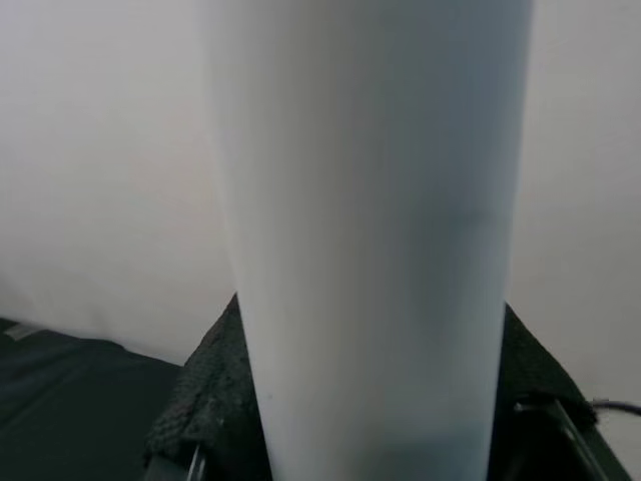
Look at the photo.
Query: depth of the spot at pixel (457,448)
Result: 60 mm
Query: Which of the spot at pixel (56,294) and the spot at pixel (352,18) is at the greater distance from the camera?
Result: the spot at pixel (56,294)
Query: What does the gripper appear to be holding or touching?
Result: It appears to be holding or touching a smooth, whitish, tapered object that looks like a cup or tube.
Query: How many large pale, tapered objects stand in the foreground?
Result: Just one.
Query: How far back from the lens is the spot at pixel (335,337)?
Result: 57 mm
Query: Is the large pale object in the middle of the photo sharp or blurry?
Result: It looks blurry, with soft edges and little surface detail.
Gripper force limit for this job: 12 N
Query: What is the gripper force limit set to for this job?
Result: The gripper force limit is set to 12 N.
Query: What depth would a depth sensor at the camera report for the spot at (372,250)?
Result: 55 mm
